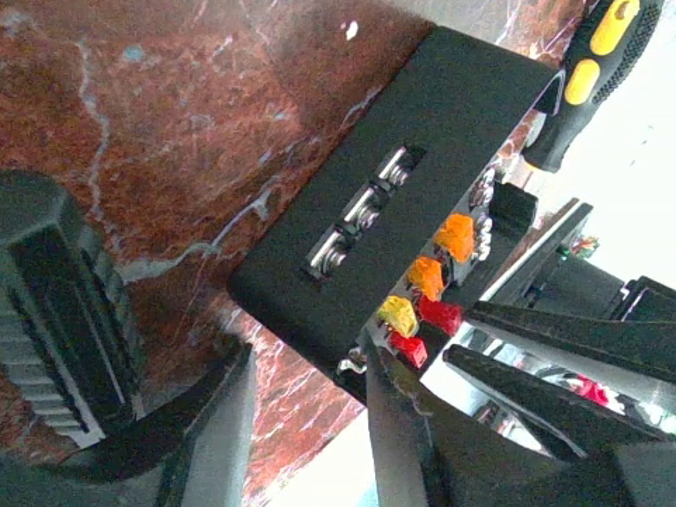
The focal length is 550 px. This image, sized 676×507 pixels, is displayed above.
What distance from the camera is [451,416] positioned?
0.09 metres

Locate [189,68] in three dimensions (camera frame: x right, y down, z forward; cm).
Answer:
(-2.3, -2.9, 8.6)

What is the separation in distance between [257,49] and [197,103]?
0.01 m

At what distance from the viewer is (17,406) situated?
92mm

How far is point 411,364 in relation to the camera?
17.0 centimetres

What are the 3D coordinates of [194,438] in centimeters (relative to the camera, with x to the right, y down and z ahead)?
(-2.2, 2.8, 8.1)

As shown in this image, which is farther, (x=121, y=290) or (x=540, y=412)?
(x=540, y=412)

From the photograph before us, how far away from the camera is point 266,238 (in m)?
0.12

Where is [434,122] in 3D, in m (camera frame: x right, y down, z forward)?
(0.021, -0.029, 0.125)

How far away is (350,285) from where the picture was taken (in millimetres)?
114

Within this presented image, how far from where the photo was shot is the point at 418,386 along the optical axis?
0.11m

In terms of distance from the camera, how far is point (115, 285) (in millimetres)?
76

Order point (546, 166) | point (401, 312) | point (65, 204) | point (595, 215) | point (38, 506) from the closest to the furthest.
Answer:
point (38, 506) < point (65, 204) < point (401, 312) < point (546, 166) < point (595, 215)

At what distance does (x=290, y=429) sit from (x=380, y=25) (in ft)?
0.49

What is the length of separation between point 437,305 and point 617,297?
1.049 ft

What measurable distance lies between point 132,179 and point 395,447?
63mm

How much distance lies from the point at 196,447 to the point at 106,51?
0.188ft

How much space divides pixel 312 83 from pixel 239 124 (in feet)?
0.07

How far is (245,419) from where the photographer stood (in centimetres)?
13.0

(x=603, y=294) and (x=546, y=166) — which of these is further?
(x=603, y=294)

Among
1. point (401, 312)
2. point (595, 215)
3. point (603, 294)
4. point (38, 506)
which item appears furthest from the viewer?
point (595, 215)

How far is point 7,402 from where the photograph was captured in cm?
8.9

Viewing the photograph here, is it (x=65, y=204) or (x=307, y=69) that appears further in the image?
(x=307, y=69)
